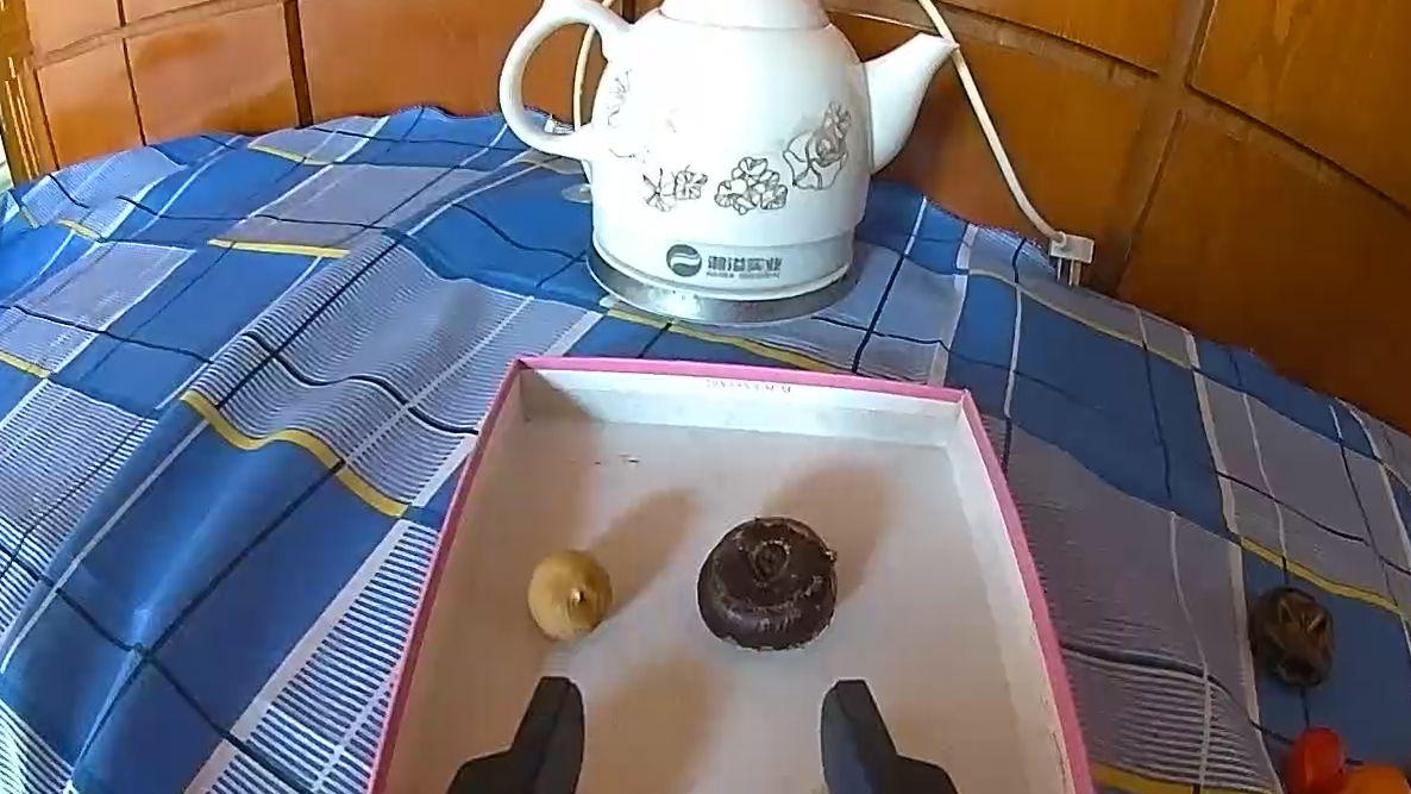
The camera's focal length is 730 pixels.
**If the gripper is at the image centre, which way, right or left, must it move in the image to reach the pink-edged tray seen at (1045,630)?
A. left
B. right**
B. right

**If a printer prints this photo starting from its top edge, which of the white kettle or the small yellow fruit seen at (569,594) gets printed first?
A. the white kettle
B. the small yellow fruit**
A. the white kettle

